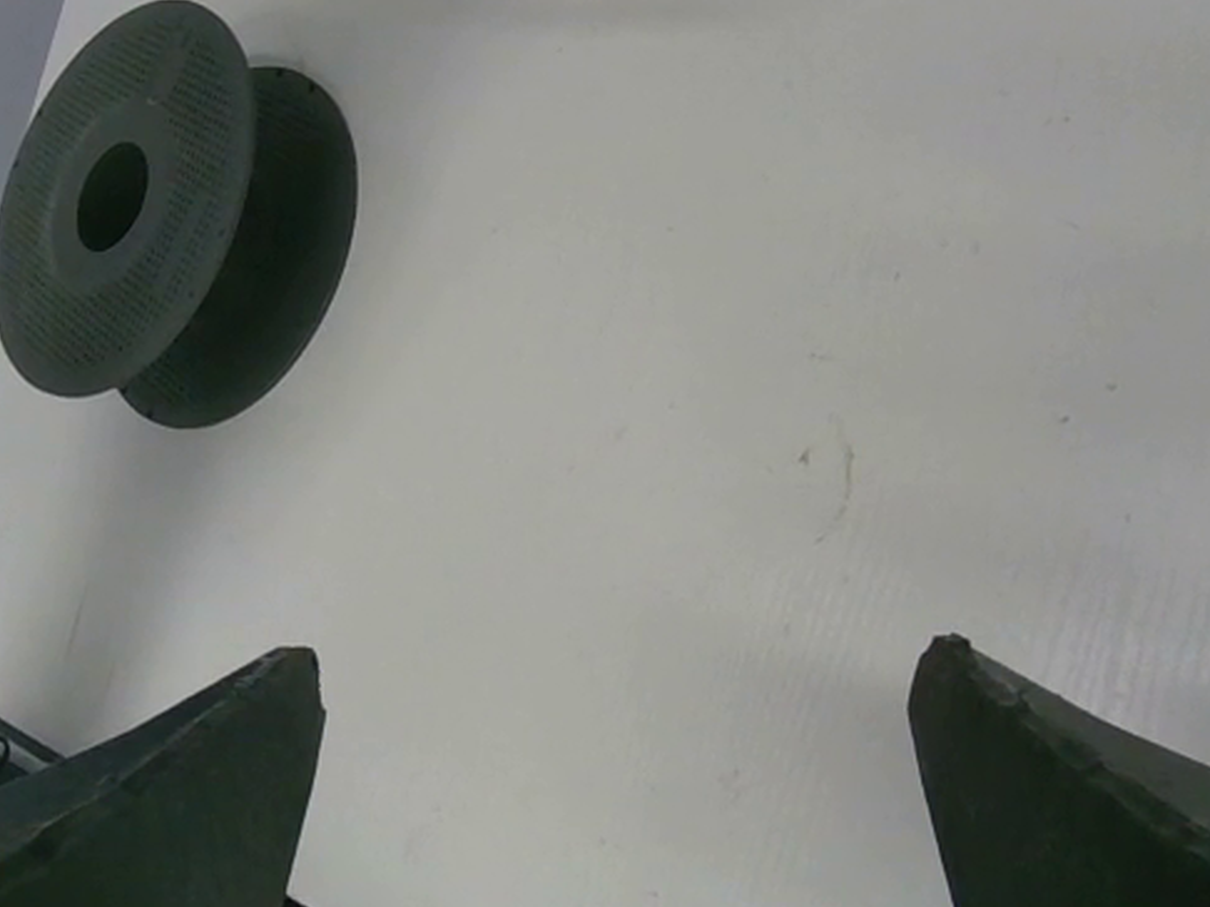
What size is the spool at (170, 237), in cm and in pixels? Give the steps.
Actual size ≈ 16.6 cm
Edge pixels: (120, 390), (236, 42)
Size in pixels = √((236 - 120)² + (390 - 42)²) = 367 px
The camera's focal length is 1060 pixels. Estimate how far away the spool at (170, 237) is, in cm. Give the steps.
Distance from the camera = focal length · actual size / size in pixels = 1060 · 16.6 / 367 = 47.9 cm
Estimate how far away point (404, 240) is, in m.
0.501
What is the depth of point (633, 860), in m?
0.384
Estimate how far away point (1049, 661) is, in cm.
32.4
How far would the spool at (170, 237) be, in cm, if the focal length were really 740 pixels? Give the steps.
Distance from the camera = focal length · actual size / size in pixels = 740 · 16.6 / 367 = 33.5 cm
